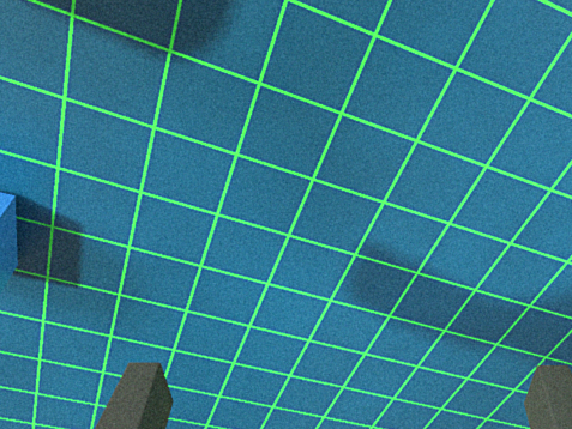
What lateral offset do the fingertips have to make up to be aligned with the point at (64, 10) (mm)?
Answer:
The side offset from the fingertips to the point at (64, 10) works out to 71 mm left.
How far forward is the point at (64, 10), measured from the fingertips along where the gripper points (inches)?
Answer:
The approach-axis offset between the TCP and the point at (64, 10) is 3 in.
